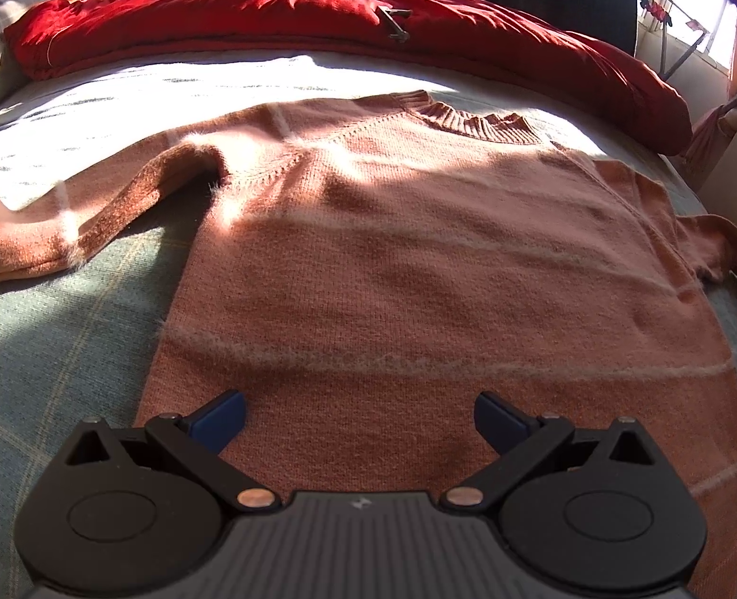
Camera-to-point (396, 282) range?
Depth: 7.6in.
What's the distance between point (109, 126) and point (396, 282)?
Straight line: 15.0in.
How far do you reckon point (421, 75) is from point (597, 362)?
approx 19.2in
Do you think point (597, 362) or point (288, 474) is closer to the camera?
It looks like point (288, 474) is nearer.
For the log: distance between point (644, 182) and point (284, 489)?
19.9in
